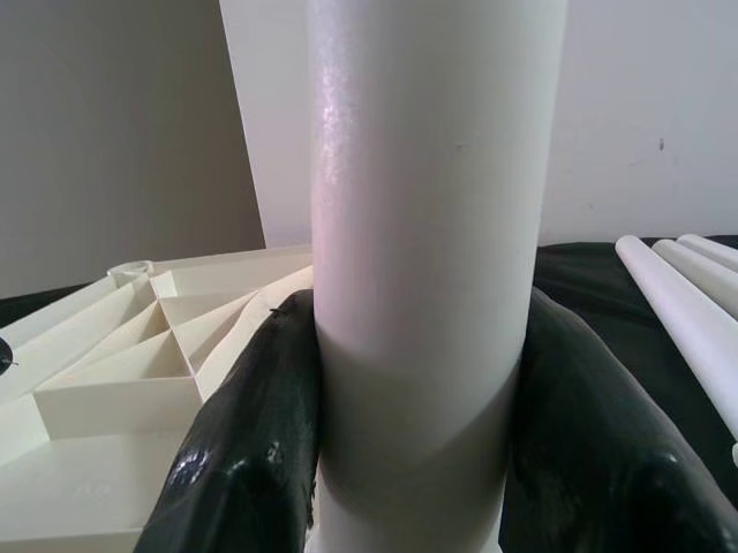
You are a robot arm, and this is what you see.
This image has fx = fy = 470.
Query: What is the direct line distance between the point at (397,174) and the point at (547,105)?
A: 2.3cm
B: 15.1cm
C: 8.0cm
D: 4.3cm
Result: A
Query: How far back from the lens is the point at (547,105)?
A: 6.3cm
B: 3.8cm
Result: A
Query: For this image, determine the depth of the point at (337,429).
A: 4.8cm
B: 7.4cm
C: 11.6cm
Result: B
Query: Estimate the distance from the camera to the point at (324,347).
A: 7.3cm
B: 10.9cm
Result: A
